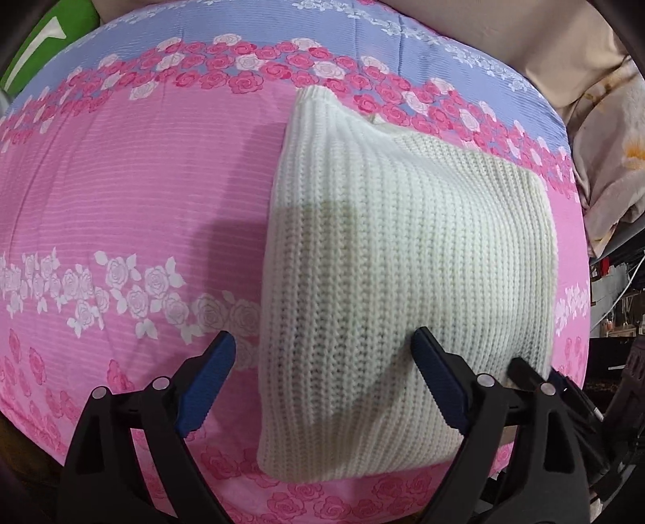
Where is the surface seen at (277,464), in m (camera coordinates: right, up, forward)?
(-0.027, -0.121, 0.112)

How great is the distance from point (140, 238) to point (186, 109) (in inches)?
4.73

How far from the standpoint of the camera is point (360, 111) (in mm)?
207

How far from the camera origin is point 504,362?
12.7 cm

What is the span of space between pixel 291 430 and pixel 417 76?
0.38 meters

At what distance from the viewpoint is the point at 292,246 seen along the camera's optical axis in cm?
11.8

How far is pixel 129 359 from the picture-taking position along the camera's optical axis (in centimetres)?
13.0

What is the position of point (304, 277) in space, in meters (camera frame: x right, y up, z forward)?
(-0.008, -0.007, 0.114)

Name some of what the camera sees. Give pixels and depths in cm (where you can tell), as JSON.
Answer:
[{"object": "floral fabric", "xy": [612, 161]}, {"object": "cream knitted sweater", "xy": [403, 265], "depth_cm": 11.7}, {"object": "pink rose-printed bedspread", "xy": [120, 193], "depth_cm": 14.7}]

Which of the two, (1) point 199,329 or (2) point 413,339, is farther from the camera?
(1) point 199,329

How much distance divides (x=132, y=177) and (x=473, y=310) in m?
0.26

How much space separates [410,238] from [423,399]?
0.09 m

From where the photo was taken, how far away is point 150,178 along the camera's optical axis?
154 millimetres

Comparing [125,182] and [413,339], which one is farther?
[125,182]

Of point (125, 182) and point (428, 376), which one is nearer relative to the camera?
point (428, 376)

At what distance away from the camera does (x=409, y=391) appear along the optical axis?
0.11 meters

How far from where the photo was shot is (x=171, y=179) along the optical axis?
159 mm

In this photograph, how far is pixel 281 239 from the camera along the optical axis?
0.12 m
